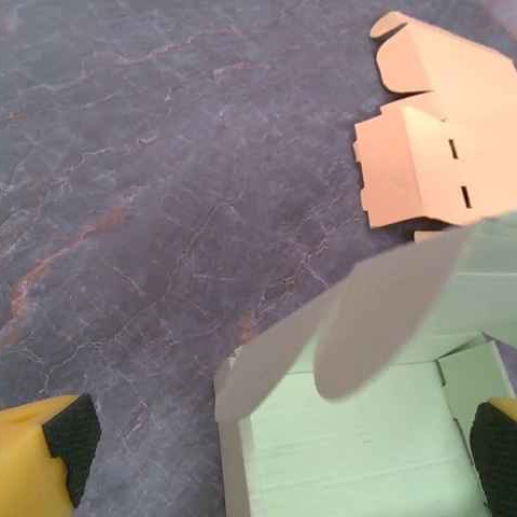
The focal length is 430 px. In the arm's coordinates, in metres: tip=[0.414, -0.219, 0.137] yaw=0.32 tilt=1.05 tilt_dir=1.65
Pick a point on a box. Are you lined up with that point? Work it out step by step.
Box: at (346, 408)
Where the gripper would land if lowered straight down: (185, 468)
Gap right in the image ≈ 0.084 m
Gap up in the image ≈ 0.032 m
Image right, in the arm's axes = (cos(yaw), sin(yaw)) = (cos(0.32), sin(0.32)) = (0.949, 0.315)
Image up, in the arm's axes = (-sin(yaw), cos(yaw)) = (-0.315, 0.949)
Move = gap right × image right + gap up × image up = 0.084 × (0.949, 0.315) + 0.032 × (-0.315, 0.949) = (0.070, 0.057) m
New position = tip + move = (0.414, -0.219) + (0.070, 0.057) = (0.484, -0.162) m
Length of the move = √(0.070² + 0.057²) = 0.090 m
Lined up (within 0.02 m)? 0.090 ≥ 0.02, so no
